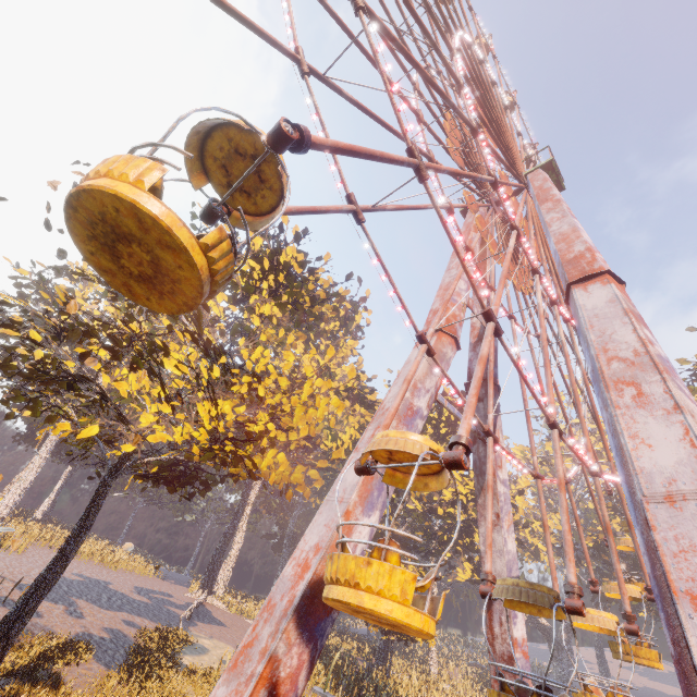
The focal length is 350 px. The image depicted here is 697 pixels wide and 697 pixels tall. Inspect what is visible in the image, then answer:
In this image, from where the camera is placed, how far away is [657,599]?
15.8ft

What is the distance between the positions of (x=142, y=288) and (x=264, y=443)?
8.82 m

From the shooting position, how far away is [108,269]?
4.09 meters

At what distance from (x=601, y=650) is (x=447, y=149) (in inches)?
3229

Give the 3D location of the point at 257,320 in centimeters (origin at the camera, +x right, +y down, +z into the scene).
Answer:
(-309, -94, 1185)

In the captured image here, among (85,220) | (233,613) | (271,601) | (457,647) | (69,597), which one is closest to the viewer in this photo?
(85,220)

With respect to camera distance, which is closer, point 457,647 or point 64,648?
point 64,648

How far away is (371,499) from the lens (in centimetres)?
958

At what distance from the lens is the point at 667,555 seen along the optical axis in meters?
4.70

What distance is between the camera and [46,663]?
1289cm

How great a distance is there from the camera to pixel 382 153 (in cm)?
678

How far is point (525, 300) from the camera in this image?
21484mm

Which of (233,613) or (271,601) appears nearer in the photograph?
(271,601)

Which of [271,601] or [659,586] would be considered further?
[271,601]

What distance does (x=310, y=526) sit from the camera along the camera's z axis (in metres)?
9.38

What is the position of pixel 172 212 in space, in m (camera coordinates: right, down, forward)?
(-1.73, -1.33, 3.42)

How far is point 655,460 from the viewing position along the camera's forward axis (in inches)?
227

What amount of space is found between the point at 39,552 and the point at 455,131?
4574 cm

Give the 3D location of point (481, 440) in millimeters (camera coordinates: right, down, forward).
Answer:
(5793, 3996, 15133)

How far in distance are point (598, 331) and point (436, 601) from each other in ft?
25.3

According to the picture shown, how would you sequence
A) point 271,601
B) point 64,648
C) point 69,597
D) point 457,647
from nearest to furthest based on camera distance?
1. point 271,601
2. point 64,648
3. point 69,597
4. point 457,647

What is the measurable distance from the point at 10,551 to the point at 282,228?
3204cm

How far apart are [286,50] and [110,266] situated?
8.62 meters
